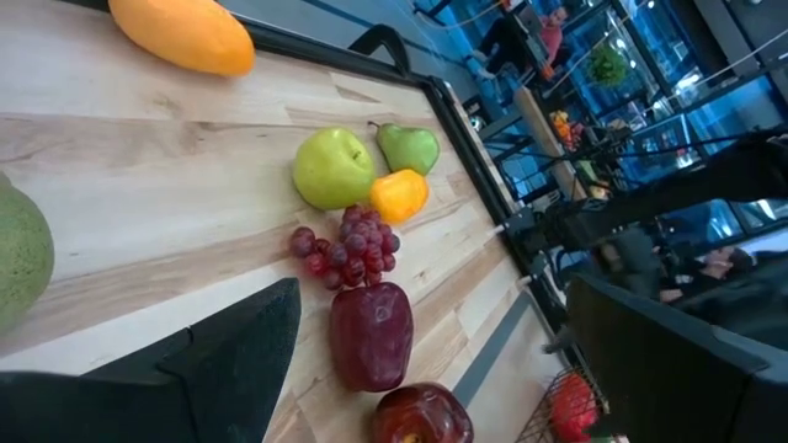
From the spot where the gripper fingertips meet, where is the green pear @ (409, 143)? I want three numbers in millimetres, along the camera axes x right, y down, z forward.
(5, -125, 404)
